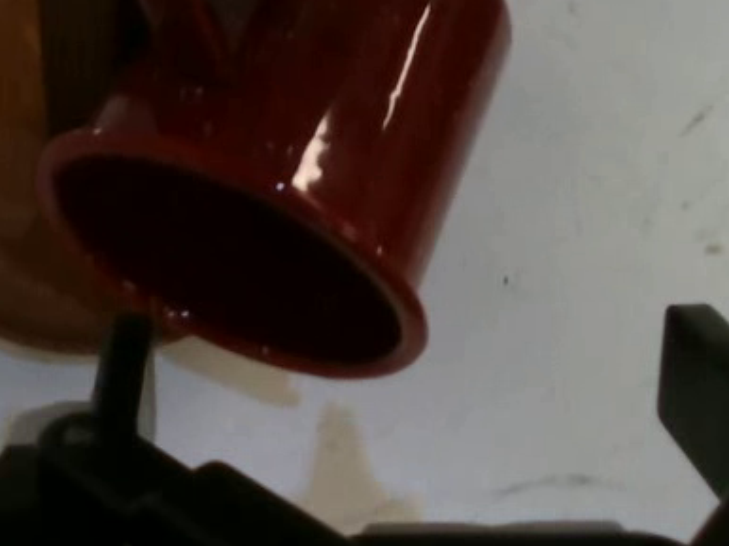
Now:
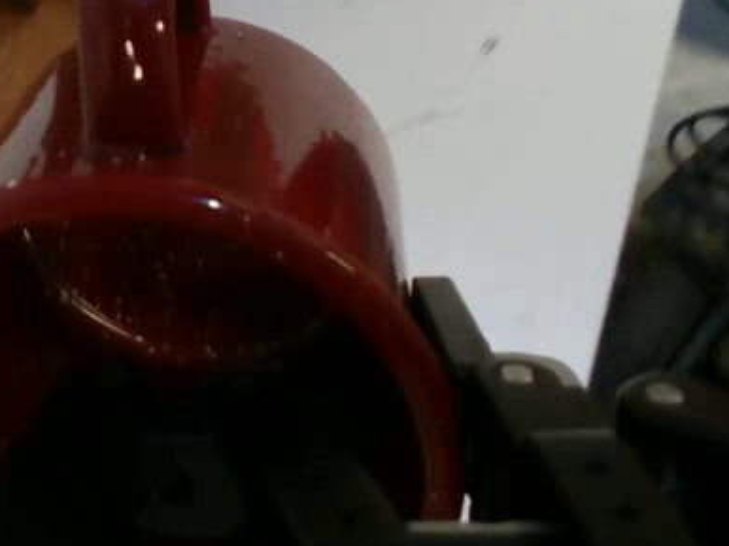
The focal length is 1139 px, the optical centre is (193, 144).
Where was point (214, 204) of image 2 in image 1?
moved
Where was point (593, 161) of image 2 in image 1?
out of view
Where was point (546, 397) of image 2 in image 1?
on the gripper
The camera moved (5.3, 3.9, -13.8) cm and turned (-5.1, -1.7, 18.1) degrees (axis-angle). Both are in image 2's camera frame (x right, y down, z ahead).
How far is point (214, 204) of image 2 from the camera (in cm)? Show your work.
Match in image 1: it moved, so can't triangulate
Depth ≈ 12.9 cm
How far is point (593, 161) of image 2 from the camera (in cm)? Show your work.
Match in image 1: out of view, so can't triangulate
Depth ≈ 46.6 cm
